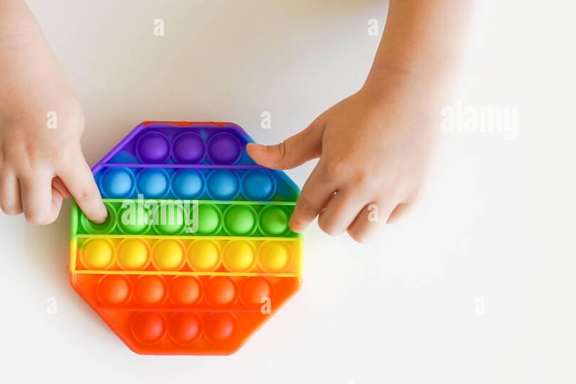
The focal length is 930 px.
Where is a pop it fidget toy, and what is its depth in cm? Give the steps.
Location: (187, 240)
Opposite edges: (168, 353), (203, 121)
Apparent size = √((203 − 168)² + (353 − 121)²) = 235 px
Real size ≈ 12.6 cm
Depth = focal length × real size / apparent size = 930 × 12.6 / 235 = 49.9 cm
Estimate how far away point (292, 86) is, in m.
0.51
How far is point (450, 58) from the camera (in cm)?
48.5
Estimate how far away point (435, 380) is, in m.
0.49
